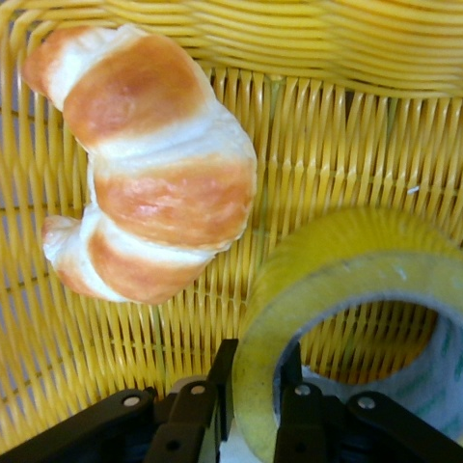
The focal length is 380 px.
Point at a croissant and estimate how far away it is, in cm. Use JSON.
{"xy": [145, 164], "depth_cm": 10.9}
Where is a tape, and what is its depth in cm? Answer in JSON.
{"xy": [394, 260], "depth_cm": 11.1}
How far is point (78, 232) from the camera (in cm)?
13.9
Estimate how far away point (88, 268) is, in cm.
13.4
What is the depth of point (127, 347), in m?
0.19
